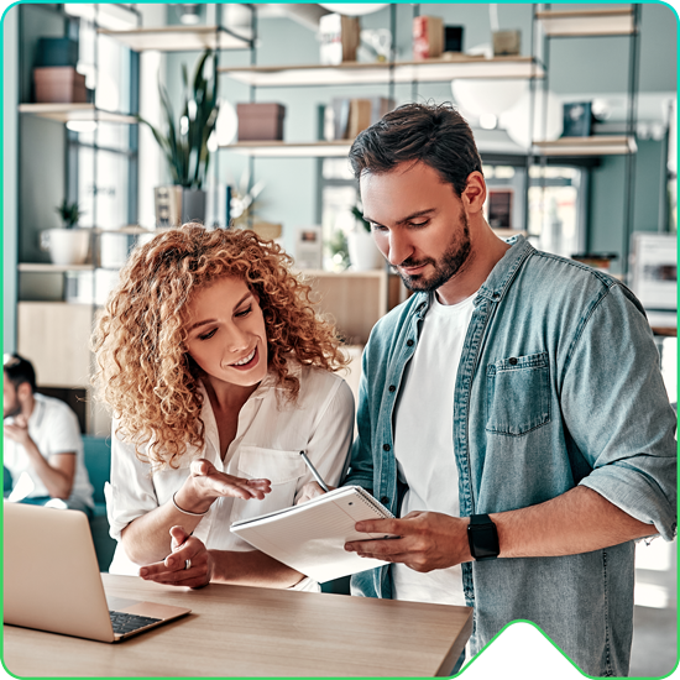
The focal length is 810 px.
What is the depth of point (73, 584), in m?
1.193
